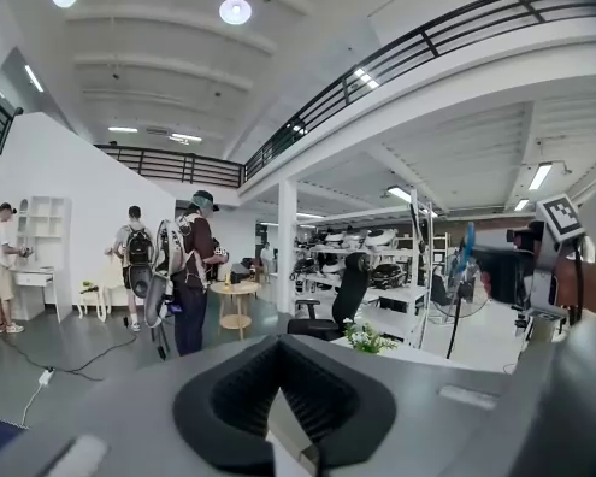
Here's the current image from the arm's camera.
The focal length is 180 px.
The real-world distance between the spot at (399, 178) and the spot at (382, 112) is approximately 2.35 m.
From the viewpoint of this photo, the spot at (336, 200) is 4.76 m away.
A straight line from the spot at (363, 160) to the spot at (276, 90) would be 3.05 m long.
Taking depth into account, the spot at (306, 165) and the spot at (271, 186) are 1.08 m apart.
